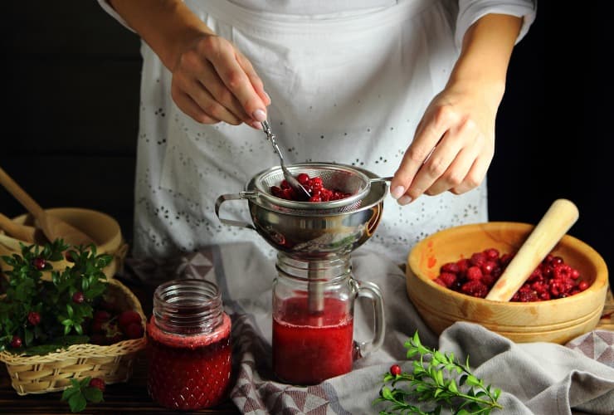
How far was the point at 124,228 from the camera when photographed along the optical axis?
242cm

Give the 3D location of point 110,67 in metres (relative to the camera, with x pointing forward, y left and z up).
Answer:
(2.19, 0.52, 0.37)

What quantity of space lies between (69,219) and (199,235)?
10.0 inches

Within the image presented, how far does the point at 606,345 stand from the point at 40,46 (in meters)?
1.60

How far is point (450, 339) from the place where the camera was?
1231 mm

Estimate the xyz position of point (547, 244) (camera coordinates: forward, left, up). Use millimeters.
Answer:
(1383, -403, -62)

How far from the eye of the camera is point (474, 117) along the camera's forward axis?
119 cm

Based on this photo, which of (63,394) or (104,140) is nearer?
(63,394)

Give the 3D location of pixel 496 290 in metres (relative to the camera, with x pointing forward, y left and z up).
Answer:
(1.29, -0.30, -0.13)

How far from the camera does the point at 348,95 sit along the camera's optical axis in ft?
4.87

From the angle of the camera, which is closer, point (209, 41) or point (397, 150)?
point (209, 41)

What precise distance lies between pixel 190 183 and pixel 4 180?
346 mm

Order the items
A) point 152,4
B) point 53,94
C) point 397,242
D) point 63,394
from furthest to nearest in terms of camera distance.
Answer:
point 53,94 > point 397,242 > point 152,4 > point 63,394

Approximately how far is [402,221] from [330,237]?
55 cm

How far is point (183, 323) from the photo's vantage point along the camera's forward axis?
1.14m

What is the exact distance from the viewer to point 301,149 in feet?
5.03

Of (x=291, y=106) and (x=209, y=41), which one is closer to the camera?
(x=209, y=41)

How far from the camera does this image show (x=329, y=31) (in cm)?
142

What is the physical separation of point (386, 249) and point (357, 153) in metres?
0.23

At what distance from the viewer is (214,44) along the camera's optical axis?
1.16 meters

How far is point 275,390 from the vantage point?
1.17m

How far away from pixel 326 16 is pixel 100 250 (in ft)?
1.86

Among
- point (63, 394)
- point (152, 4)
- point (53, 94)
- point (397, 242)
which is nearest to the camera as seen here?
point (63, 394)
